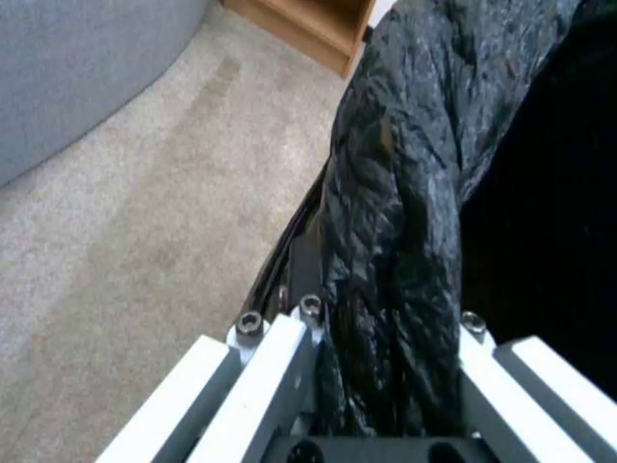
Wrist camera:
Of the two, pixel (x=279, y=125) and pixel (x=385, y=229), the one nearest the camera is pixel (x=385, y=229).
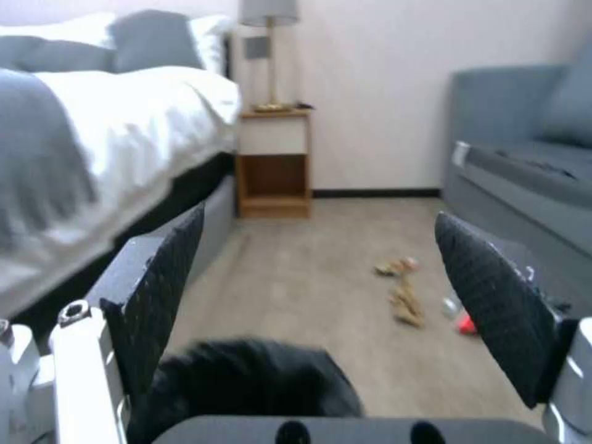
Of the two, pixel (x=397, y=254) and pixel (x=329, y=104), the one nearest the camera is pixel (x=397, y=254).
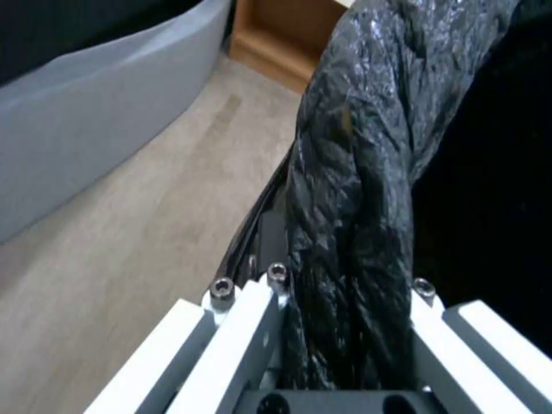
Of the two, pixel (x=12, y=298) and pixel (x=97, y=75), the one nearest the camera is pixel (x=12, y=298).
